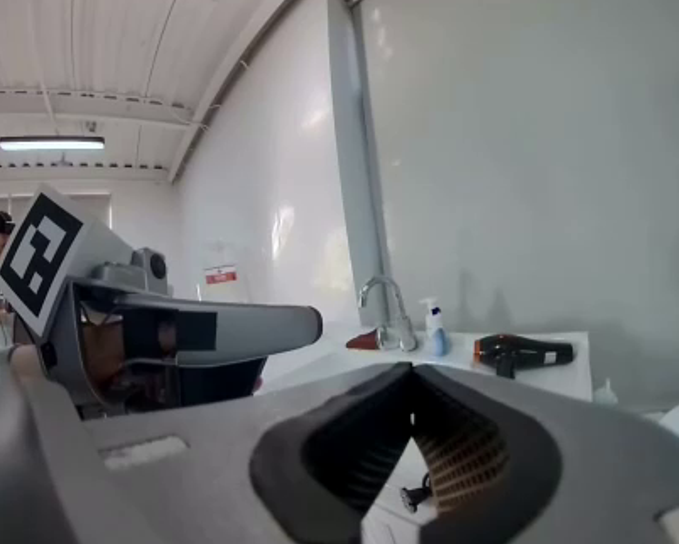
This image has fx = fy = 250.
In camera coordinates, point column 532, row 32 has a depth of 47.0 cm.
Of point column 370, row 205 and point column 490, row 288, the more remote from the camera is point column 370, row 205.
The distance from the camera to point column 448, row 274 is 87.2 cm.
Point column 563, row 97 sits 46.8 cm from the camera.
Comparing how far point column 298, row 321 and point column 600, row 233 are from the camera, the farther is point column 600, row 233.
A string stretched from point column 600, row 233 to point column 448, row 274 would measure 52.8 cm.
